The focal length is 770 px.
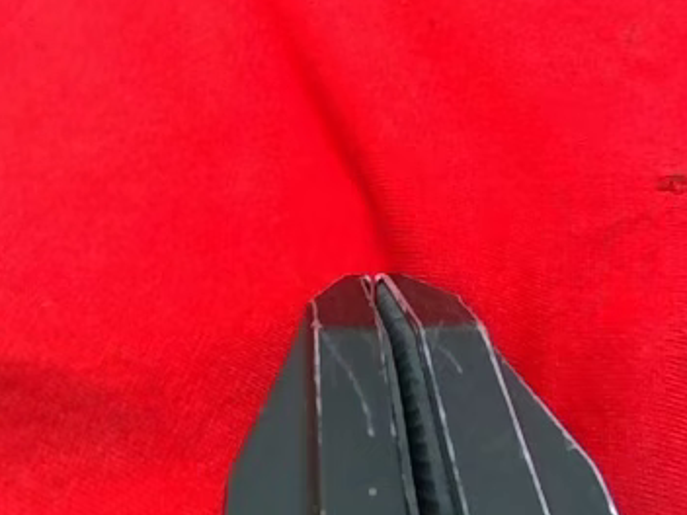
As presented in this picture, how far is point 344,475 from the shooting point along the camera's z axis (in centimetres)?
6.1

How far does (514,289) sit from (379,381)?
3.5 cm

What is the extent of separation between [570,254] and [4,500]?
75 millimetres

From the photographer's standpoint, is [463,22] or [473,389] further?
[463,22]

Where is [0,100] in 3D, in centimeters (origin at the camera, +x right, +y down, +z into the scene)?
(-5.7, -2.6, 12.3)

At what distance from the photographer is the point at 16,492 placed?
0.089 meters

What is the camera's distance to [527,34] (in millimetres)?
119

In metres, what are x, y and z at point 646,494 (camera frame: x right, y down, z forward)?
(0.031, 0.025, 0.082)

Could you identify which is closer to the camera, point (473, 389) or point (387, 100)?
point (473, 389)

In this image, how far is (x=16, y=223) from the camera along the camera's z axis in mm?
106

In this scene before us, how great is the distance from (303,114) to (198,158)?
1.7 centimetres

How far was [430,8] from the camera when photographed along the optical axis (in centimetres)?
12.3

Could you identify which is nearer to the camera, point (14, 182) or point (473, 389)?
point (473, 389)

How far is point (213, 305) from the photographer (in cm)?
10.0

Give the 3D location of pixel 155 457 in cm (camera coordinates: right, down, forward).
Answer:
(-2.3, 2.4, 9.1)

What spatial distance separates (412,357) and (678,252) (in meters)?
0.043

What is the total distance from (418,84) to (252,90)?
0.026m

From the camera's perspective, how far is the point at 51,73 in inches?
4.95

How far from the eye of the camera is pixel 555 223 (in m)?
0.102

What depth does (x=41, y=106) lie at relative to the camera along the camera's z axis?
121mm

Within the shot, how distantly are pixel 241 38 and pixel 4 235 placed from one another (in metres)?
0.050
